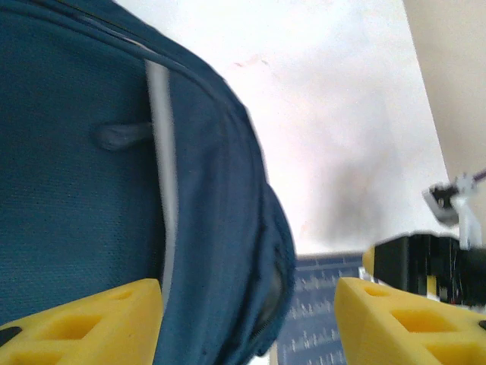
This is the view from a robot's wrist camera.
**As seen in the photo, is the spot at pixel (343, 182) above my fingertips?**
yes

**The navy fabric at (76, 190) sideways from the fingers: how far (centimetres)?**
8.7 centimetres to the left

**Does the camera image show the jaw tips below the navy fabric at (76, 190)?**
yes

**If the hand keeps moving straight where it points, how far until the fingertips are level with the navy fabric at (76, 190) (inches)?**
2.5 inches

